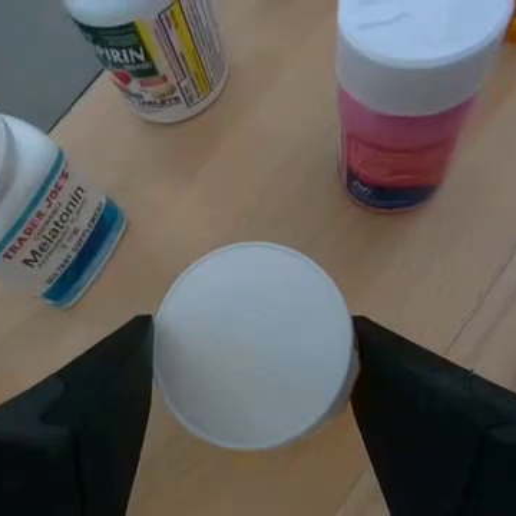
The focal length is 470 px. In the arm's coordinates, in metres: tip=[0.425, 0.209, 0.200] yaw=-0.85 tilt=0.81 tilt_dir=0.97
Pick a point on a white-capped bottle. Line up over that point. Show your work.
White-capped bottle: pixel (251, 344)
Where the gripper would land: (255, 343)
Offset right in the picture ~ 0.001 m
Offset up in the picture ~ -0.003 m
Picture right, in the arm's axes = (cos(yaw), sin(yaw)) = (cos(-0.85), sin(-0.85)) = (0.660, -0.751)
Picture up, in the arm's axes = (-sin(yaw), cos(yaw)) = (0.751, 0.660)
Move = offset right * picture right + offset up * picture up = 0.001 * (0.660, -0.751) + (-0.003) * (0.751, 0.660) = (-0.002, -0.003) m
Target = tip + move = (0.425, 0.209) + (-0.002, -0.003) = (0.423, 0.206) m
Length of the move = sqrt((-0.002)**2 + (-0.003)**2) = 0.004 m
Already lined up (within 0.02 m)? 0.004 < 0.02, so yes
